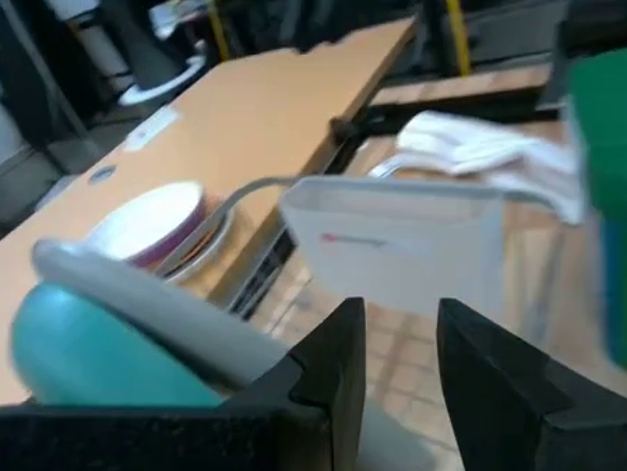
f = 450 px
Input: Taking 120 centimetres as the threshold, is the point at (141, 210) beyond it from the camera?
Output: No.
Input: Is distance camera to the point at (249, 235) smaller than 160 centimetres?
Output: Yes.
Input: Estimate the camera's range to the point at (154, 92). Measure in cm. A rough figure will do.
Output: 213 centimetres.
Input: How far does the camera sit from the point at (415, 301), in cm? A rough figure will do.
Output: 40 centimetres.
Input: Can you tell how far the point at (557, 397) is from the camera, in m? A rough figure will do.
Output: 0.06 metres.
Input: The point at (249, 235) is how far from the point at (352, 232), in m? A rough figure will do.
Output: 0.32 metres.
